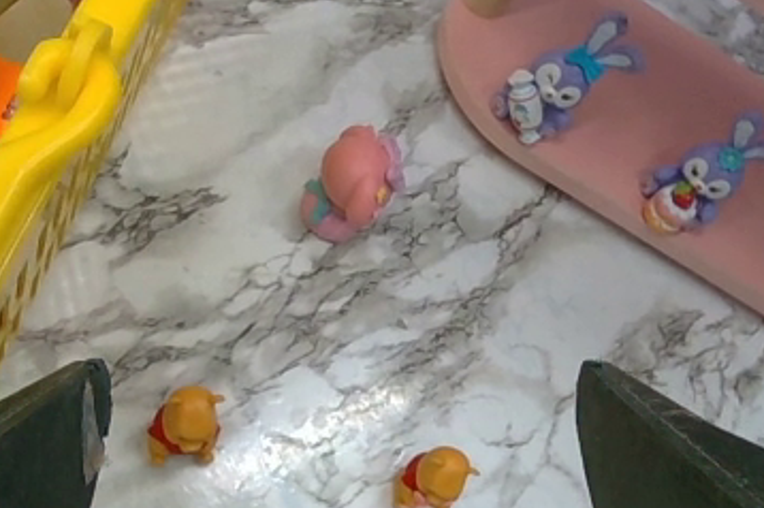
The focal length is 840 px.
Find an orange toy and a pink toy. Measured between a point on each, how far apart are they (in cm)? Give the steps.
Orange toy: pixel (186, 427), depth ≈ 35.6 cm
Pink toy: pixel (361, 165), depth ≈ 42.5 cm
Gap in the image plane ≈ 14.1 cm
Depth gap = 42.5 - 35.6 = 6.9 cm
Straight-line distance = √(gap in the image plane² + depth gap²) = √(14.1² + 6.9²) = 15.7 cm
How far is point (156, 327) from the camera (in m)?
0.41
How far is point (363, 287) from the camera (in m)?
0.46
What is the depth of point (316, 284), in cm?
45.2
